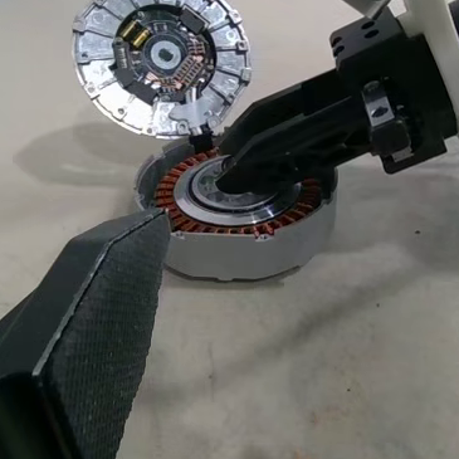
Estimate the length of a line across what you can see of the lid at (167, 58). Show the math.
Physical span ≈ 8.5 cm
Edges: (87, 5), (233, 102)
Apparent span = √((233 - 87)² + (102 - 5)²) = 175 px
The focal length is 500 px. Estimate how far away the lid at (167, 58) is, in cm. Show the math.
Distance from the camera = focal length · physical span / apparent span = 500 · 8.5 / 175 = 24.3 cm
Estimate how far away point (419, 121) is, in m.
0.183
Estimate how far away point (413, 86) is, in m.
0.177
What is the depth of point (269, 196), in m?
0.217
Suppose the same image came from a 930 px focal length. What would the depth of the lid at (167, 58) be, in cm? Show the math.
Distance from the camera = focal length · physical span / apparent span = 930 · 8.5 / 175 = 45.2 cm
